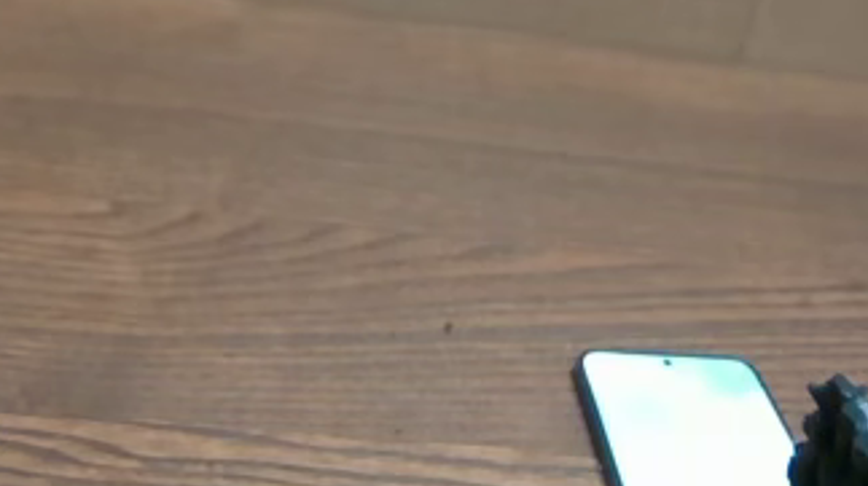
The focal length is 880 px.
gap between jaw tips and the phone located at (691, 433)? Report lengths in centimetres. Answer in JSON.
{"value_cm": 25.7}

